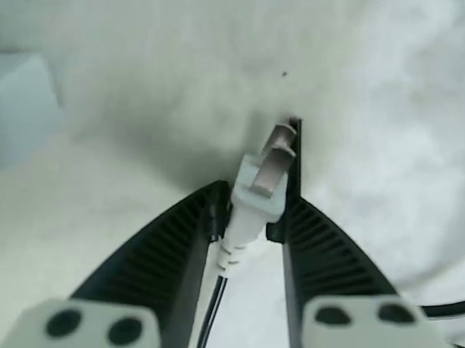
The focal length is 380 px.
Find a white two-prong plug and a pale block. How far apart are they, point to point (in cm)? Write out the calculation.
White two-prong plug: at (258, 183), depth: about 11.4 cm
Pale block: at (17, 106), depth: about 11.0 cm
Difference across the image: about 7.4 cm
Depth difference = 11.4 - 11.0 = 0.4 cm
Distance = sqrt(difference across the image^2 + depth difference^2) = sqrt(7.4^2 + 0.4^2) = 7.4 cm
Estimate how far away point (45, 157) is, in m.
0.12
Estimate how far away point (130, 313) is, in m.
0.07
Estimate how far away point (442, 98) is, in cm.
12.3
